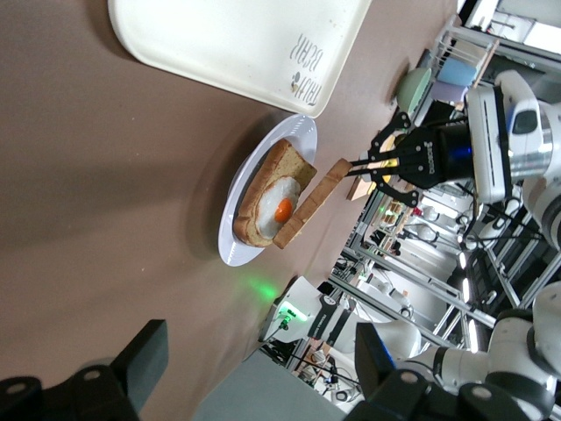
Measured from the camera, the egg slice at 279,199 is 44 centimetres away.
Measured from the camera, pixel 303,61 is 41 centimetres away.
Measured from the camera, pixel 189,159 is 32 centimetres away.
